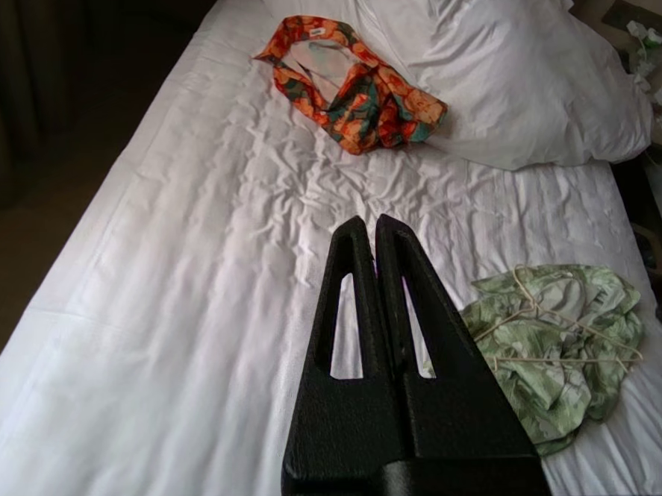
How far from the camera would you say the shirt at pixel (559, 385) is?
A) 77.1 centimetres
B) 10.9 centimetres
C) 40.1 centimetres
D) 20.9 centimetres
A
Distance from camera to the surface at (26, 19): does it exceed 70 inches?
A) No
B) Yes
A
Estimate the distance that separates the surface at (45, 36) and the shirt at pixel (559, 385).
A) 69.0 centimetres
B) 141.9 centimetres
B
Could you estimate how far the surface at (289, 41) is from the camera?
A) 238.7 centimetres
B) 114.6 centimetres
B
